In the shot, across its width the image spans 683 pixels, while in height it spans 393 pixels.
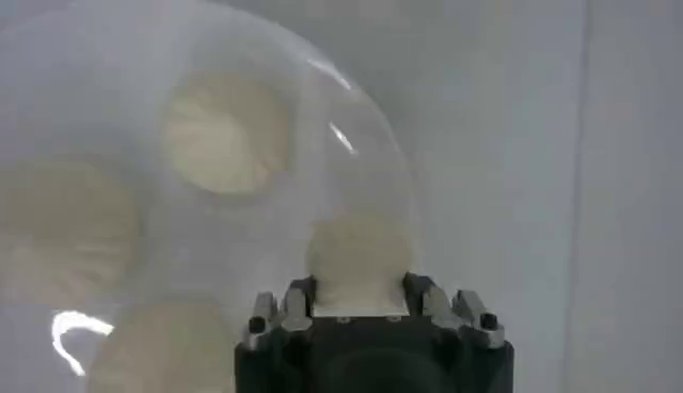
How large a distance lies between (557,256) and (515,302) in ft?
0.227

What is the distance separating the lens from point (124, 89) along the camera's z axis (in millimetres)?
210

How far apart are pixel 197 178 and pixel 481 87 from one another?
0.259 m

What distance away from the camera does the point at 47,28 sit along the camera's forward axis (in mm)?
186

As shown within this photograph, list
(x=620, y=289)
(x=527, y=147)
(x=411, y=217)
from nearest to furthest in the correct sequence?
1. (x=411, y=217)
2. (x=527, y=147)
3. (x=620, y=289)

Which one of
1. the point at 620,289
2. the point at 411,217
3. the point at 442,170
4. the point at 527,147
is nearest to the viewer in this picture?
the point at 411,217

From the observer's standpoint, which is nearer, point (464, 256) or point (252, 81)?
point (252, 81)

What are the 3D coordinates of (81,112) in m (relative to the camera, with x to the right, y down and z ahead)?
(-0.155, -0.052, 0.203)

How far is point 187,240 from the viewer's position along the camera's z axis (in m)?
0.229

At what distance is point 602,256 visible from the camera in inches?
14.36

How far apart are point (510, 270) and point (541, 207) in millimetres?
73

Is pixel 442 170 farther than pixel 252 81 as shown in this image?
Yes

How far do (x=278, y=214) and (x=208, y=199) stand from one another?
4.8cm

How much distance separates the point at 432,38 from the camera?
0.303 m

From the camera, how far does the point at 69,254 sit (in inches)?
8.04

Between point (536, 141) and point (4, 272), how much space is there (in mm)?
421

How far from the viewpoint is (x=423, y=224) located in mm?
295

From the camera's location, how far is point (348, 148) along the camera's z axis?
0.849 feet

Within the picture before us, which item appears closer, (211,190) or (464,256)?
(211,190)

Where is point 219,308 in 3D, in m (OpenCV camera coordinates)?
(-0.084, 0.072, 0.235)

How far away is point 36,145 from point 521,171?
1.228 feet

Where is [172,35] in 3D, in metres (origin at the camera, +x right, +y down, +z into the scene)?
(-0.105, -0.102, 0.211)

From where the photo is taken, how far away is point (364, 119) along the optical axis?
254 millimetres
